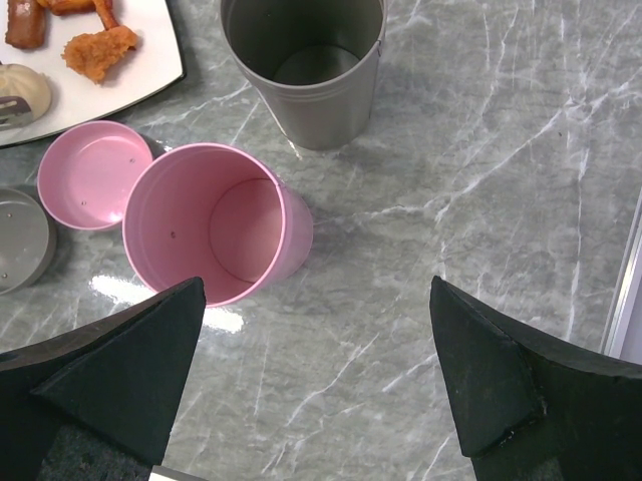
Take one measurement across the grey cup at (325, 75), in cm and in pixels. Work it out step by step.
True span ≈ 9.0 cm
Edges: (244, 75), (375, 75)
Span in pixels = 375 - 244 = 131 px
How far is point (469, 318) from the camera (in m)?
0.104
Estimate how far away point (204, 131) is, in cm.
40.5
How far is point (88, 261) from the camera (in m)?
0.412
